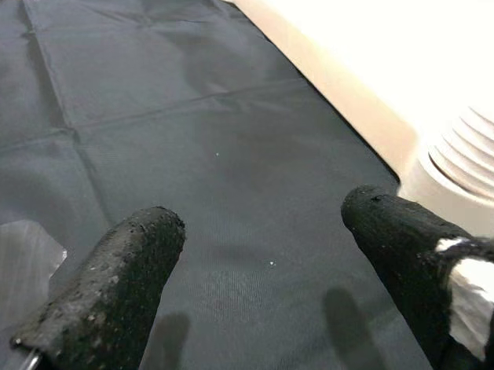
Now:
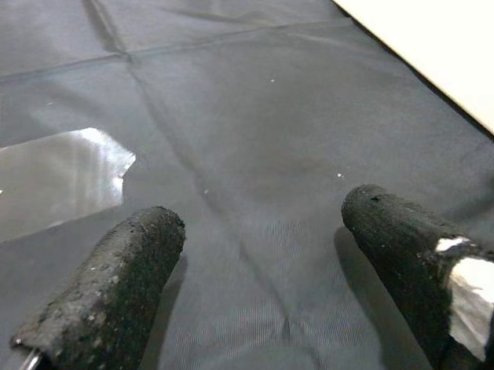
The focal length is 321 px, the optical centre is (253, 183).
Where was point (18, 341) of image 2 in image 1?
on the gripper
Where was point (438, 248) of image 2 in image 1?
on the gripper
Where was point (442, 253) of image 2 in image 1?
on the gripper
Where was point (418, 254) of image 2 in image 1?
on the gripper
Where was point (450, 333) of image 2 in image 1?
on the gripper
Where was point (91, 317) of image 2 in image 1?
on the gripper
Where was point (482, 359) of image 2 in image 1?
on the gripper
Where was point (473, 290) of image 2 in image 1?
on the gripper
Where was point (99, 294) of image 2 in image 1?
on the gripper
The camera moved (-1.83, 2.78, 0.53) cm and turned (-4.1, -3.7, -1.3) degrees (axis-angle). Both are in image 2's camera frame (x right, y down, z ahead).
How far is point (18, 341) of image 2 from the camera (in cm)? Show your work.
In image 1: it moves with the camera, so can't triangulate
Depth ≈ 5.0 cm
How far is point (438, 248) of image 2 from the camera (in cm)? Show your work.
In image 1: it moves with the camera, so can't triangulate
Depth ≈ 6.3 cm
